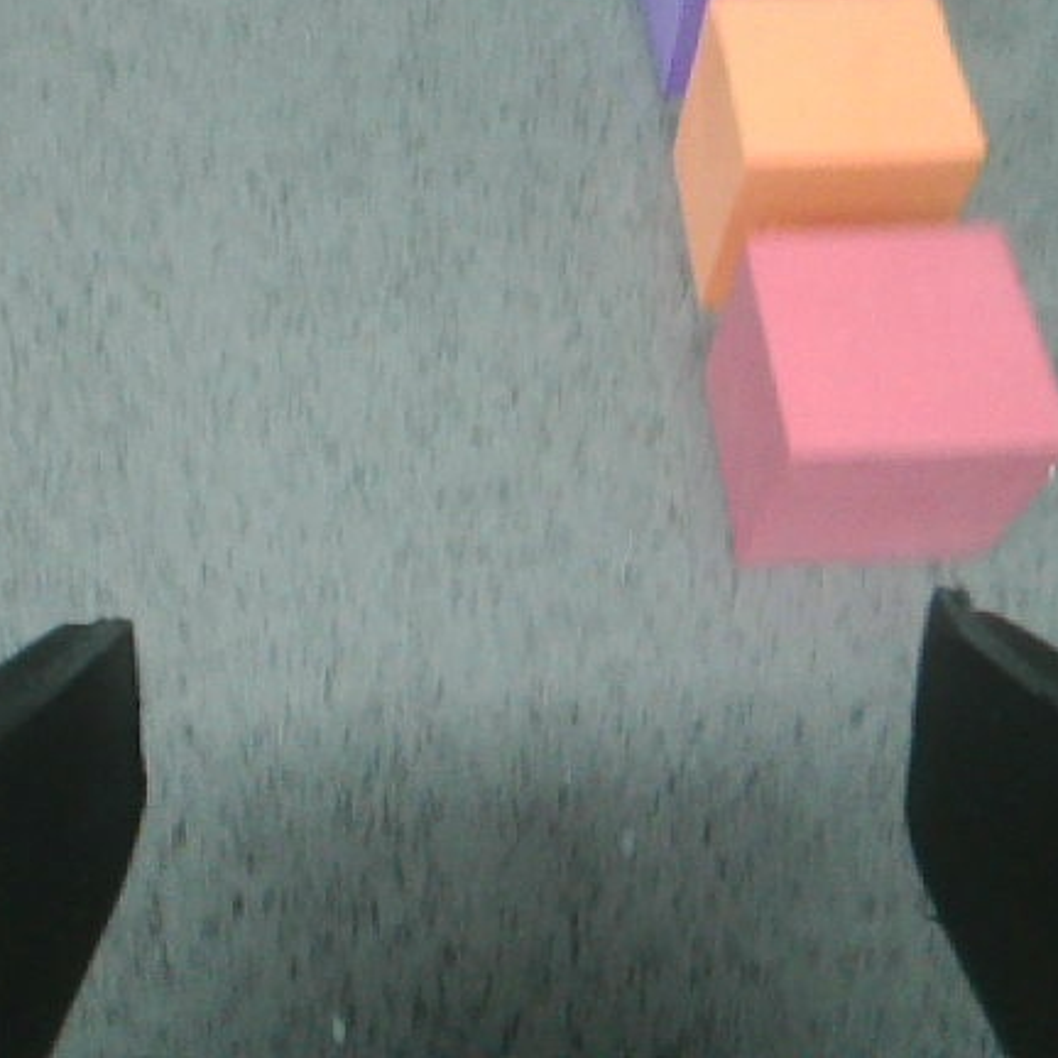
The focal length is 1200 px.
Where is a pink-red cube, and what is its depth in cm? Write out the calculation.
Pixel: (887, 402)
Edge pixels: (711, 401), (1056, 386)
Apparent size = √((1056 - 711)² + (401 - 386)²) = 345 px
Actual size ≈ 7.8 cm
Distance = focal length × actual size / apparent size = 1200 × 7.8 / 345 = 27.1 cm
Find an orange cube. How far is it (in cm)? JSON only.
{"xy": [826, 113], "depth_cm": 28.6}
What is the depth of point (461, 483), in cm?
29.9
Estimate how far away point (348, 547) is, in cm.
29.0
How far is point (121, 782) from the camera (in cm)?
10.2
